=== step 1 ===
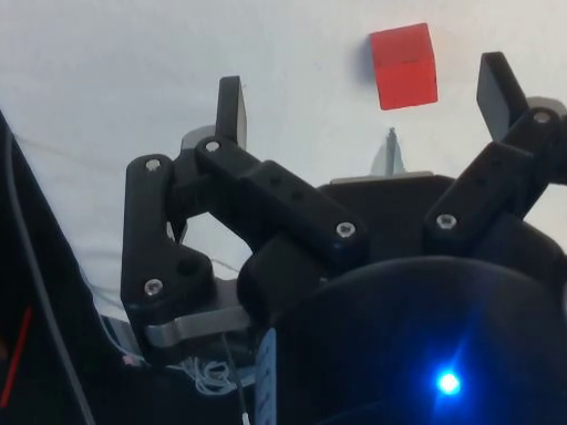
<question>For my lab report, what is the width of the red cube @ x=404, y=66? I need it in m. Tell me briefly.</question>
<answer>0.047m, roughly.</answer>
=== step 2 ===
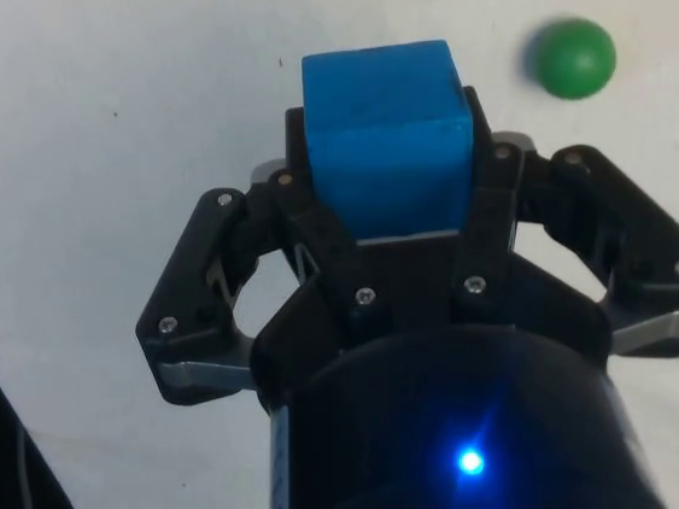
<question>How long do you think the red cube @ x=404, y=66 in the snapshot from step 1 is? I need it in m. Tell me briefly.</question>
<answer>Looks like 0.067m.</answer>
